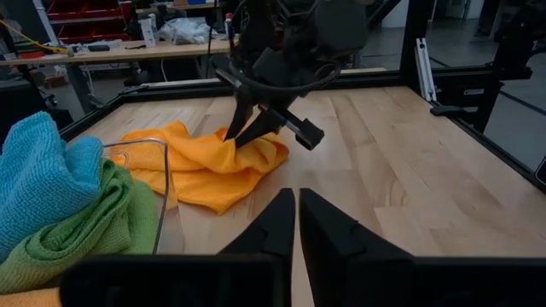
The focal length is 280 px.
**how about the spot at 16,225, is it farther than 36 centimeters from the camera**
no

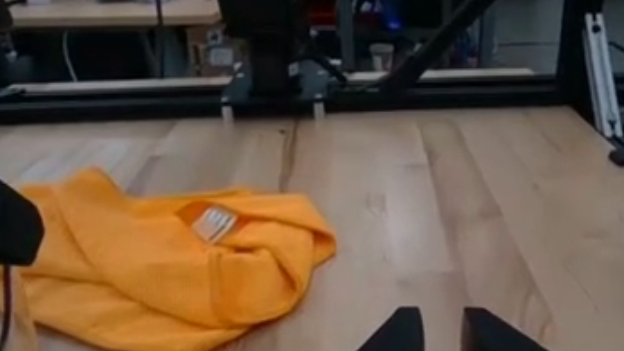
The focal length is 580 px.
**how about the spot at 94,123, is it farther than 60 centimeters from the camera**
yes

